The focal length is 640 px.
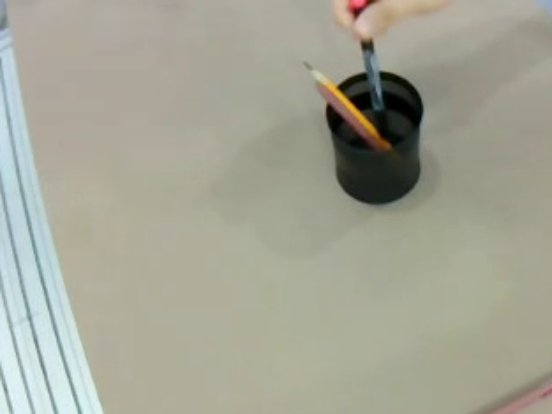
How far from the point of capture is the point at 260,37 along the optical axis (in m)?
0.716

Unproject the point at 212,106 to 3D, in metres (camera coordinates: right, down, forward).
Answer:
(-0.069, -0.108, 0.685)

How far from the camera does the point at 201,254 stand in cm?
61.1

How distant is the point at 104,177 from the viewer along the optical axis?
671 mm

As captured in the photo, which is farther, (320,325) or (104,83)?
(104,83)

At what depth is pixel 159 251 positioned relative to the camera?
62.1 cm

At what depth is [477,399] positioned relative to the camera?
0.504 meters

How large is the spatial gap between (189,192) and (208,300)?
0.117 meters

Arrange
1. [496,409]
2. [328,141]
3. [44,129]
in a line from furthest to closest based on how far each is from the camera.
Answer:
[44,129] > [328,141] > [496,409]

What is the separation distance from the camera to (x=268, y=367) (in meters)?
0.551

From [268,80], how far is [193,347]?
0.297 m

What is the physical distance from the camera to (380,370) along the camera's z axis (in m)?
0.531

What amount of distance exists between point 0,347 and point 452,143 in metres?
0.596

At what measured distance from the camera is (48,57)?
76.8 cm

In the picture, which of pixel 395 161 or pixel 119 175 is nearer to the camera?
pixel 395 161

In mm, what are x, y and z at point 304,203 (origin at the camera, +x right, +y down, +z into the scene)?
(27, -4, 614)

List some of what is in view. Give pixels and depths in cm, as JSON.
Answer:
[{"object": "holder", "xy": [378, 145], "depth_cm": 55.4}, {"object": "orange pencil", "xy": [350, 110], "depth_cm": 53.0}]

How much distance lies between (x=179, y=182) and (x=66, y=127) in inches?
6.70
